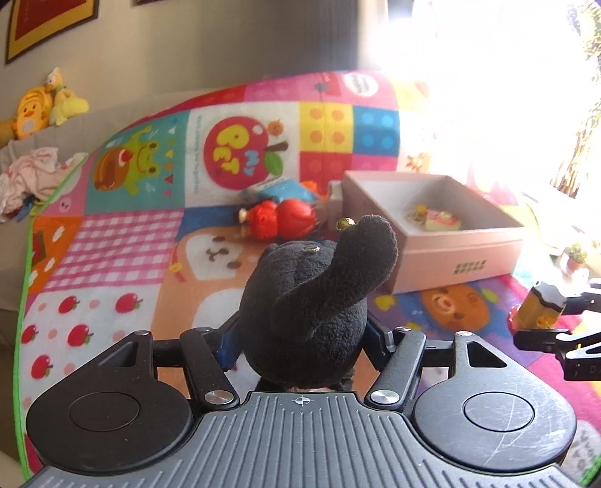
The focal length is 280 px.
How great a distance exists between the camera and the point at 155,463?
37mm

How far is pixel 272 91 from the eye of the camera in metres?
0.466

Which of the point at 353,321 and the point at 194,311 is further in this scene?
the point at 194,311

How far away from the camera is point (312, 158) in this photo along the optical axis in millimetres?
484

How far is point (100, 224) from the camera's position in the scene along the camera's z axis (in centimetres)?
38.6

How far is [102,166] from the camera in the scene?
1.333 feet

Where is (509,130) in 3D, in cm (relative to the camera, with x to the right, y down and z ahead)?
(56.3, -31.9, 55.5)

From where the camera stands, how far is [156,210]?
425 millimetres

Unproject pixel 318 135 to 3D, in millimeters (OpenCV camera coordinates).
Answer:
(30, -200, 473)

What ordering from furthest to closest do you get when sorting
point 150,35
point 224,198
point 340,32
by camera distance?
point 150,35 > point 340,32 > point 224,198

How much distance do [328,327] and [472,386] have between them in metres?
0.057

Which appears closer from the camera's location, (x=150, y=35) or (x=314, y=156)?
(x=314, y=156)

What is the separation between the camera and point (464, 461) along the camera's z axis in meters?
0.035

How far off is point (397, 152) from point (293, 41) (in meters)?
0.954

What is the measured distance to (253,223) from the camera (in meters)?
0.331

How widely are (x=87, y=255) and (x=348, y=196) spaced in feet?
1.282

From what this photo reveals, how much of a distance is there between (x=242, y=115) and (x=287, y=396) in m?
0.480

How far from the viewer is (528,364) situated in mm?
181

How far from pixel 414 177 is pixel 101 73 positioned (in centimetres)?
140.9

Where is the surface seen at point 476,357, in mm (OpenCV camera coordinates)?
(62, 39, 79)

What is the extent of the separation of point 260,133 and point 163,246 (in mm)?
251

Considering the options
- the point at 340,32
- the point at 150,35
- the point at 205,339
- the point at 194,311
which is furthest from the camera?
the point at 150,35

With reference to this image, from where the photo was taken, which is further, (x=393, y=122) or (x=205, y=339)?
(x=393, y=122)
